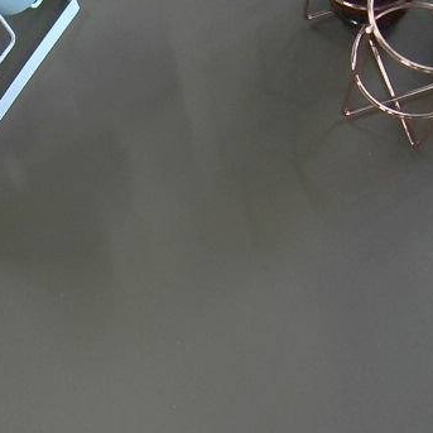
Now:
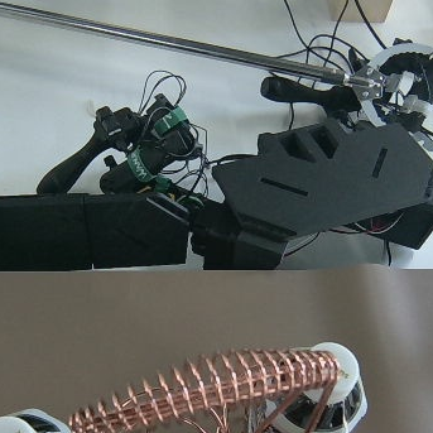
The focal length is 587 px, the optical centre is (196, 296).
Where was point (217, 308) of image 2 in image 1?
out of view
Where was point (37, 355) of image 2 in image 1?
out of view
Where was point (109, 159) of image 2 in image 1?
out of view
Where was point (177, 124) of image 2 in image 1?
out of view
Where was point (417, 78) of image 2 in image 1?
out of view
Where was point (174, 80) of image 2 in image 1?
out of view
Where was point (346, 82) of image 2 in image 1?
out of view
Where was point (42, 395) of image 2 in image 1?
out of view
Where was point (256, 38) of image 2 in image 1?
out of view
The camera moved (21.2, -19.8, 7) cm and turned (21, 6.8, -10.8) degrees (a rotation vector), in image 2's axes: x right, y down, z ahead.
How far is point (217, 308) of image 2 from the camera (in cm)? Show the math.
Same point in image 1: out of view, so can't triangulate
Estimated depth ≈ 57.9 cm
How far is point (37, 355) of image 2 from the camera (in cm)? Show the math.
Same point in image 1: out of view, so can't triangulate
Estimated depth ≈ 53.8 cm
